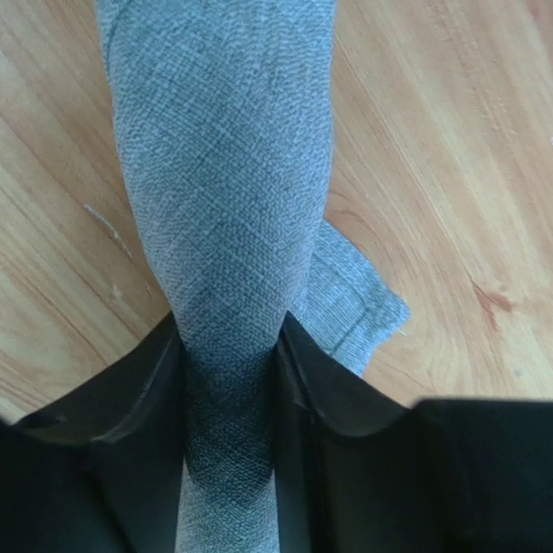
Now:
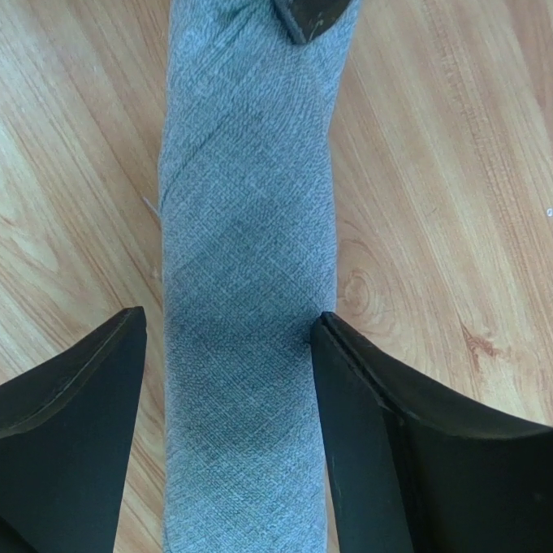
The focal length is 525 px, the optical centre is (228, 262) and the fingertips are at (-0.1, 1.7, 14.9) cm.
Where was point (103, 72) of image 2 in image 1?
[1, 55]
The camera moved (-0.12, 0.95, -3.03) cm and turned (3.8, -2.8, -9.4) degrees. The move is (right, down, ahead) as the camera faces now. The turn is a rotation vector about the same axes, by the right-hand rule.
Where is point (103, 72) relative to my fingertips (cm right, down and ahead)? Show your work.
Match in image 1: (1, 55)
Lens distortion: small
Without the rotation = (1, 55) rotated by (-3.8, 2.8, 9.4) degrees = (68, 67)
Parallax in x = 68 - 103 = -35 px
Pixels from centre = 68 - 228 = -160 px
Depth = (focal length × move right - pixels from centre × move ahead) / parallax = (525 × (-0.12) - (-160) × (-3.03)) / (-35) = (-63 - 484.8) / (-35) = -547.8 / (-35) = 15.7 cm
Right of the camera = (x - centre x) × depth / focal length = (103 - 228) × 15.7 / 525 = -3.7 cm
Down from the camera = (y - centre y) × depth / focal length = (72 - 262) × 15.7 / 525 = -5.7 cm
From the fingertips = (right, down, depth) - fingertips = (-3.7, -5.7, 15.7) - (-0.1, 1.7, 14.9) = (-3.6, -7.4, 0.8) cm
Between the fingers? no
